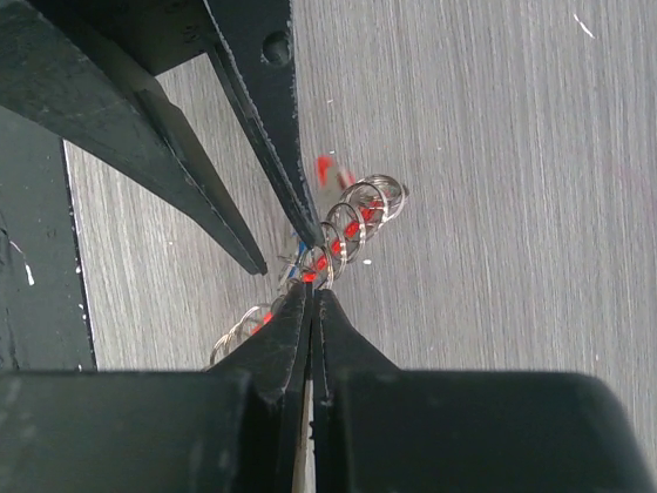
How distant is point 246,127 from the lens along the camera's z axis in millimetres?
123

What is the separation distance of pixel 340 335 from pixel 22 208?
0.270 m

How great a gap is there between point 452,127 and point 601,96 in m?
0.124

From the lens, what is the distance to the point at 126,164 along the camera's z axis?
0.115m

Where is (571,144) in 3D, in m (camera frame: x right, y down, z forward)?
(0.184, -0.077, 0.348)

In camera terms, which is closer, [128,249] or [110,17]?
[110,17]

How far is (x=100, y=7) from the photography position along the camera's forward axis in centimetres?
10.1

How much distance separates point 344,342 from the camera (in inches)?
3.75

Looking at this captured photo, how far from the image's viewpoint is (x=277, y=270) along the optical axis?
0.315m

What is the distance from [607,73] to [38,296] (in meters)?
0.434

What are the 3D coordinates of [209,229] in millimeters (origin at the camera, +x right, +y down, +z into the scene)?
(-37, -5, 142)

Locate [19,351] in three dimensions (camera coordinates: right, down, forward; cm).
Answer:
(-19.8, 6.7, 28.9)

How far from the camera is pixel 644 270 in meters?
0.369

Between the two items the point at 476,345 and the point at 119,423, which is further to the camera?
the point at 476,345

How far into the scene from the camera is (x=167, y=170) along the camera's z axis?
4.80 inches

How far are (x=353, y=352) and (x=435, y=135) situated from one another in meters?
0.267

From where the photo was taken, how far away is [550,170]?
0.346 meters

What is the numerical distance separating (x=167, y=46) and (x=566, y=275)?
1.081 feet

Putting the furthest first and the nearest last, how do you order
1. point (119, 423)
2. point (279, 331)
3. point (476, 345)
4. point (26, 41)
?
1. point (476, 345)
2. point (279, 331)
3. point (26, 41)
4. point (119, 423)

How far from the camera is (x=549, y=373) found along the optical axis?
35 mm

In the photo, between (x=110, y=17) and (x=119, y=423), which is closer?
(x=119, y=423)

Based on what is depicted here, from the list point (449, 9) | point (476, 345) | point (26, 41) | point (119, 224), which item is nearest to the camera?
point (26, 41)

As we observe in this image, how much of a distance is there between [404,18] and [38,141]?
254 millimetres
